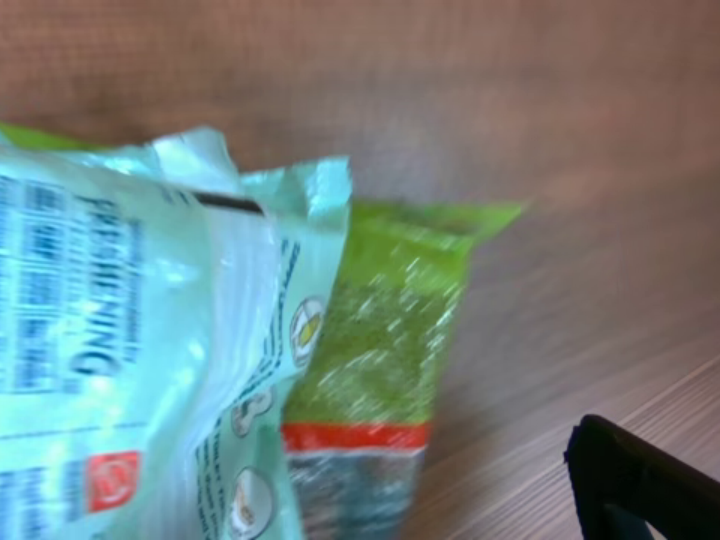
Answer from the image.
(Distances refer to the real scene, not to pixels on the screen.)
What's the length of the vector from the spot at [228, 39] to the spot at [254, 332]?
It's about 7.8 cm.
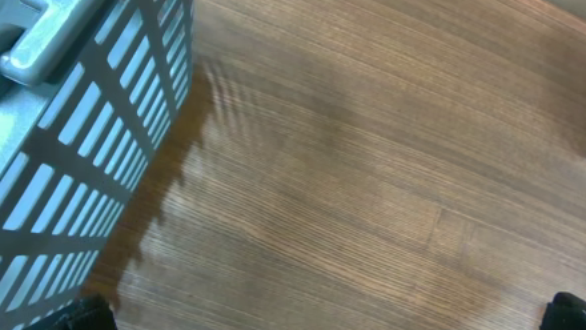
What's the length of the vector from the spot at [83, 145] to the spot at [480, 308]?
It's about 35.8 cm.
